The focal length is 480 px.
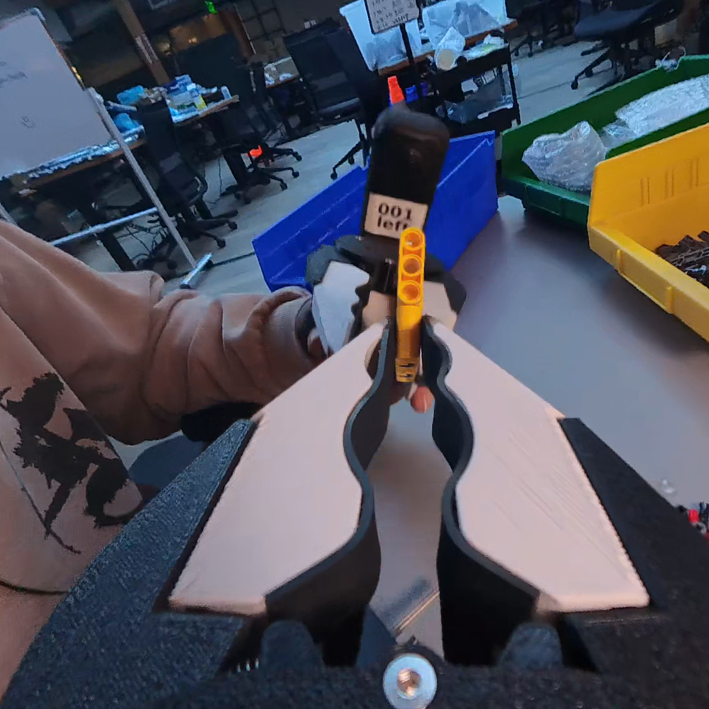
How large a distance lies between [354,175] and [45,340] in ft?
1.608

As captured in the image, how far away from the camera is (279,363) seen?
413 millimetres

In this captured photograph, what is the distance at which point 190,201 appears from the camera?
3.745 metres

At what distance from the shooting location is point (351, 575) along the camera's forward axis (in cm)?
6.9

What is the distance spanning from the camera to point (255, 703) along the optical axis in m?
0.050

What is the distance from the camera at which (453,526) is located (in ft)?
0.234

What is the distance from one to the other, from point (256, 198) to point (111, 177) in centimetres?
130.5

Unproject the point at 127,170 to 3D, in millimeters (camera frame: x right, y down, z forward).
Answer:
(-1500, -1245, 3559)

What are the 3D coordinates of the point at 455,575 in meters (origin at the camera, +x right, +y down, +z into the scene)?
(0.016, 0.034, 0.072)

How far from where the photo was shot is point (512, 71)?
2361 mm

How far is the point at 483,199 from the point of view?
0.634m

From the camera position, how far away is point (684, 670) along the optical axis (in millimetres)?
51

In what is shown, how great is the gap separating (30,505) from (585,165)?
54.0cm

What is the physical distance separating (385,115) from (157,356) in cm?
27.6

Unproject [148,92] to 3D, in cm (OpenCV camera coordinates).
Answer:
(-202.7, -265.1, 531.5)

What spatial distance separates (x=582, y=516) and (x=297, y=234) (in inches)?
24.30

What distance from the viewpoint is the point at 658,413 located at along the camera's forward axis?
0.978 ft
